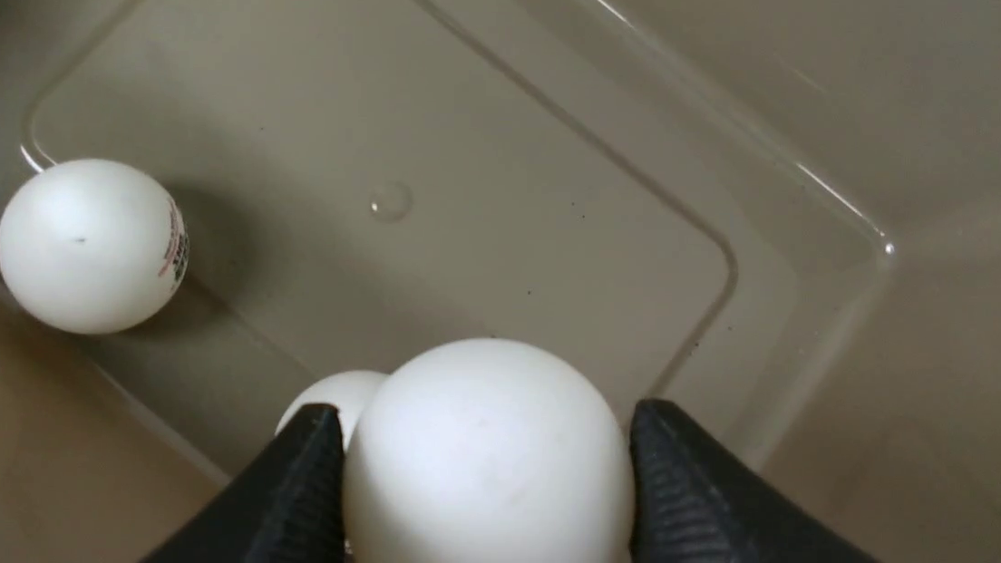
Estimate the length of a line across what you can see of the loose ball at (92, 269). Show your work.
Actual span ≈ 4.0 cm
Edges: (92, 159), (92, 334)
Span in pixels = 334 - 159 = 175 px
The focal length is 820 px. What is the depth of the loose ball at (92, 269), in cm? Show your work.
Distance = focal length * actual span / span in pixels = 820 * 4.0 / 175 = 18.7 cm
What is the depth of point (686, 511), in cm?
9.2
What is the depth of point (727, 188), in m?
0.229
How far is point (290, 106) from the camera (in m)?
0.219
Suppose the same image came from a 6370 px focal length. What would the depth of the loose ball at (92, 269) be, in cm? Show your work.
Distance = focal length * actual span / span in pixels = 6370 * 4.0 / 175 = 145.6 cm
